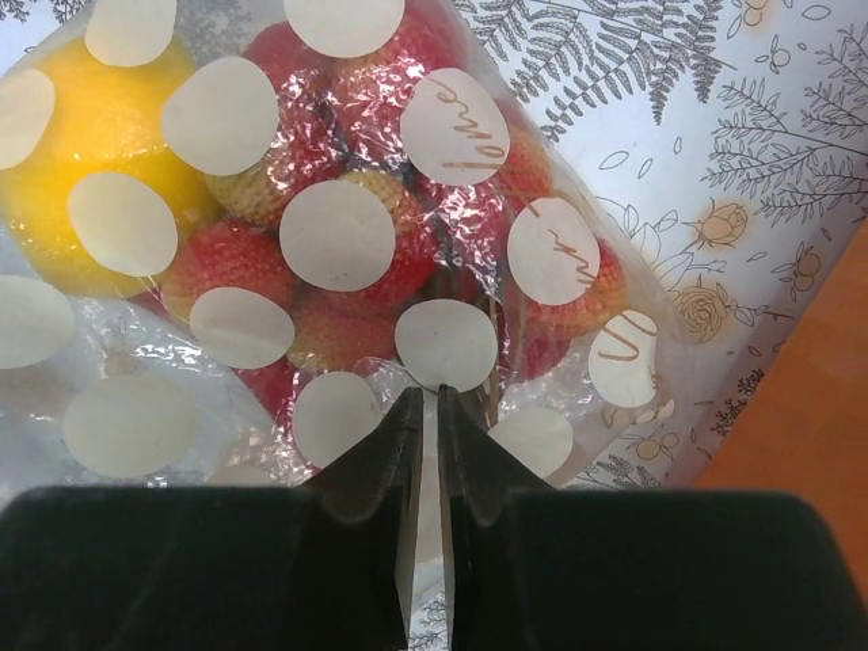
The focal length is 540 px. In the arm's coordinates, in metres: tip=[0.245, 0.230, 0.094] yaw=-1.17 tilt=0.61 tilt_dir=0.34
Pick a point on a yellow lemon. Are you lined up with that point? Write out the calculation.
Yellow lemon: at (103, 128)
Spot straight below the gripper: (429, 395)
Offset right in the image ~ -0.082 m
Offset up in the image ~ 0.072 m
Image right, in the arm's axes = (cos(yaw), sin(yaw)) = (cos(-1.17), sin(-1.17)) = (0.390, -0.921)
Image up, in the arm's axes = (-sin(yaw), cos(yaw)) = (0.921, 0.390)
Move = offset right * image right + offset up * image up = -0.082 * (0.390, -0.921) + 0.072 * (0.921, 0.390) = (0.034, 0.104) m
Goal = tip + move = (0.245, 0.230) + (0.034, 0.104) = (0.279, 0.334) m
Distance to move = sqrt(0.034**2 + 0.104**2) = 0.109 m
Lined up (within 0.02 m)? 0.109 >= 0.02, so no
